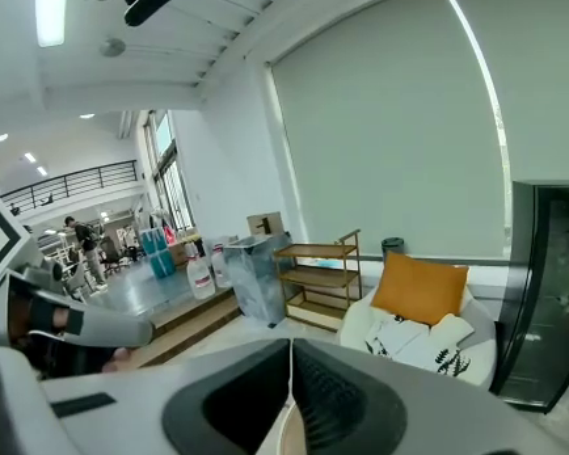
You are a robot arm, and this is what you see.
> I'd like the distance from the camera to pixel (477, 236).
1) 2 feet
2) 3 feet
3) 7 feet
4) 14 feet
2
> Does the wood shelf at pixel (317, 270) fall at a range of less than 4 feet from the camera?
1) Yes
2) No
2
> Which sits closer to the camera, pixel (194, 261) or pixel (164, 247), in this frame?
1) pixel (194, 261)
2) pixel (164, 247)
1
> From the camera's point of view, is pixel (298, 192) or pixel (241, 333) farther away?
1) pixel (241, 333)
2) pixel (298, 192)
2
